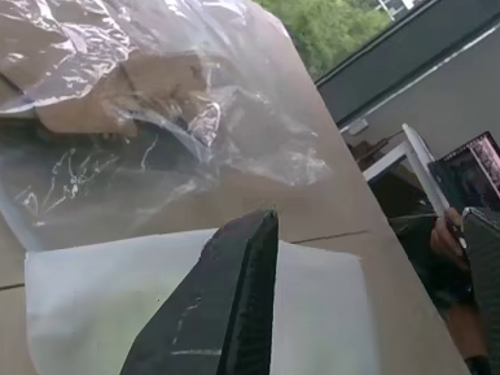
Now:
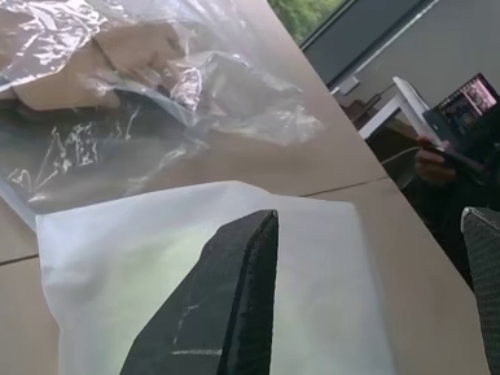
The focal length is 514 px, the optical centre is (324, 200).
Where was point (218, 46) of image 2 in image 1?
[239, 81]
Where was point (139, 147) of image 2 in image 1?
[150, 178]
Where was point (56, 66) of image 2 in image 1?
[81, 90]
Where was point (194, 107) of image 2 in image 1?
[210, 142]
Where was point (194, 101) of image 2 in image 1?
[211, 137]
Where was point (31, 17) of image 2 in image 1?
[64, 38]
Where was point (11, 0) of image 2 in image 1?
[46, 19]
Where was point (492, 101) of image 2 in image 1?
[497, 161]
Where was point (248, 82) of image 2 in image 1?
[264, 120]
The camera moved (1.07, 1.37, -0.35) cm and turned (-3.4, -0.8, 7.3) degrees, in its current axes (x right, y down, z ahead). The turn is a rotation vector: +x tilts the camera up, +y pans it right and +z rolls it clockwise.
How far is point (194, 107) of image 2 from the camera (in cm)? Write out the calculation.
Match in image 1: (210, 142)
Lens distortion: small
Corrected for the turn = (210, 142) rotated by (3.4, 0.8, -7.3) degrees = (208, 126)
Parallax in y = 126 - 107 = 19 px
Pixels from centre = 126 - 200 = -74 px
Depth = (focal length · move down - pixels from centre · move ahead) / parallax = (514 · 1.37 - (-74) · (-0.35)) / 19 = (704.18 - 25.9) / 19 = 678.28 / 19 = 35.7 cm
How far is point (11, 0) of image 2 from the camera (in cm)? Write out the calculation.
Match in image 1: (46, 19)
Lens distortion: too large to triangulate
Estimated depth ≈ 26.8 cm
